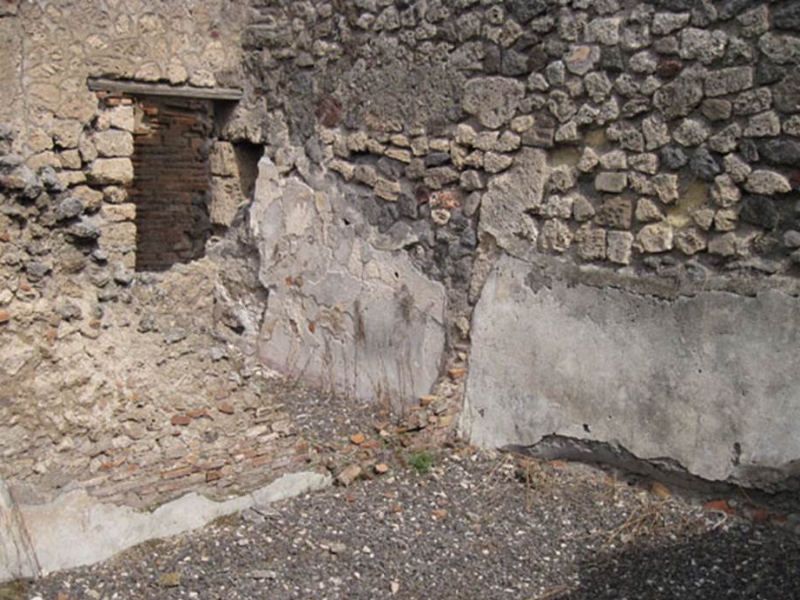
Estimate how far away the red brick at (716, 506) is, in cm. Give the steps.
Endpoints: (703, 504), (731, 509)
True size ≈ 12.0 cm
Size in pixels = √((731 - 703)² + (509 - 504)²) = 28 px
Focal length ≈ 970 px
Distance from the camera = focal length × true size / size in pixels = 970 × 12.0 / 28 = 415.7 cm
